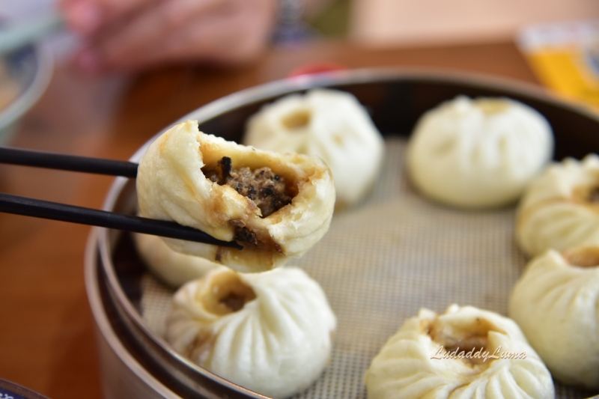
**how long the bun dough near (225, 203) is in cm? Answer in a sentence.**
In the real world, the longest dimension of the bun dough near (225, 203) is about 6 centimeters.

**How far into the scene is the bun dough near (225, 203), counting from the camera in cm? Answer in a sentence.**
Looking through the camera, the bun dough near (225, 203) is about 23 centimeters away.

